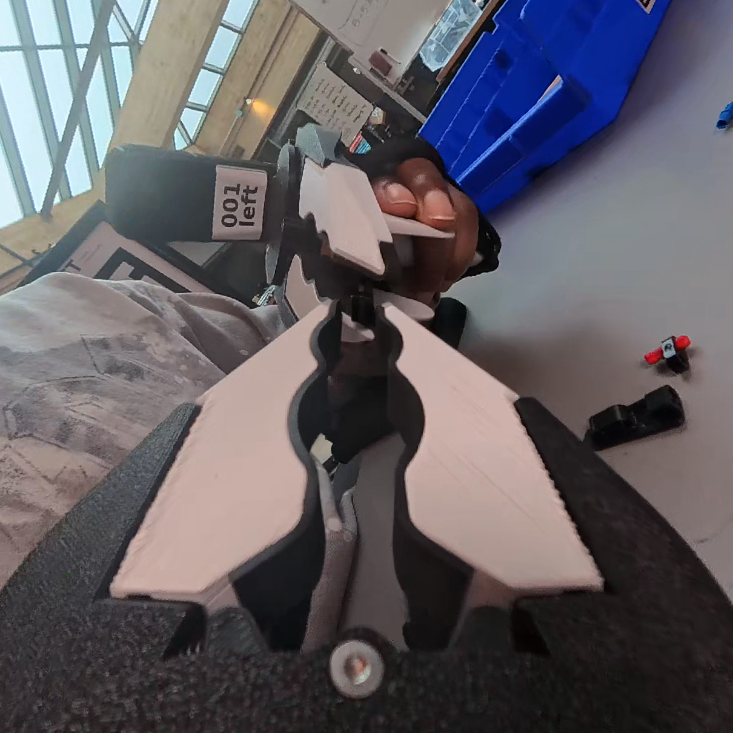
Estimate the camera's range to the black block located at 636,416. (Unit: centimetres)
approximately 17.6 cm
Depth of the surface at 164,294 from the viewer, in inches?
approximately 15.8 in
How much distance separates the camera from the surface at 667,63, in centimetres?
approximately 34.0 cm
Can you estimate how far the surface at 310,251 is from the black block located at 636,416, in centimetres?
approximately 16.0 cm
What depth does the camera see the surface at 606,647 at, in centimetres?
approximately 5.8 cm
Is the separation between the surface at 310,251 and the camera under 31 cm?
yes
